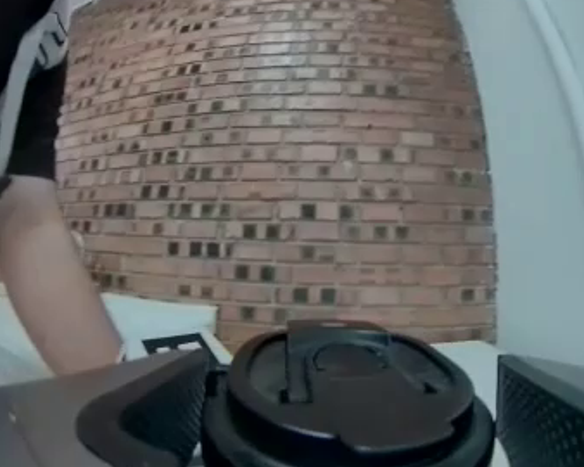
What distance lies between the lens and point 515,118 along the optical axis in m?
0.50

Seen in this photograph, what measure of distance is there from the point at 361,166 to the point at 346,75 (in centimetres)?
33.6

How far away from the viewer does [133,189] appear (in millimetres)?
873

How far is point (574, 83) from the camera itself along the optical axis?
0.898ft

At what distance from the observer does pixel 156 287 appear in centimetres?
81.9

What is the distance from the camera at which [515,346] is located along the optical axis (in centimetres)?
49.9

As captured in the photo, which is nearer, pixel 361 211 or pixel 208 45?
pixel 361 211

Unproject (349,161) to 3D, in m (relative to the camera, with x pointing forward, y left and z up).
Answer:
(0.739, -0.166, 0.213)

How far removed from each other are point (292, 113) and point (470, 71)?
65.6cm

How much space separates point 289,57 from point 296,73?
7.8 cm

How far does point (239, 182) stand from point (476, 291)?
0.78m

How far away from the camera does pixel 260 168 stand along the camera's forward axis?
0.79 meters

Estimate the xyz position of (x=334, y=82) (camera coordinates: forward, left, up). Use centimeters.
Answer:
(77.9, -12.3, 49.8)

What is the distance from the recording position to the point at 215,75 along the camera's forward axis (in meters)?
0.86

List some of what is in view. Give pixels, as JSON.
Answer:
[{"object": "lid", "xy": [344, 398]}]

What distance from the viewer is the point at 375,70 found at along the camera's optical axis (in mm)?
759

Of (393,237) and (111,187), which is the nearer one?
(393,237)

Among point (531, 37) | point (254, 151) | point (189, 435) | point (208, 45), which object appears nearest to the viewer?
point (189, 435)
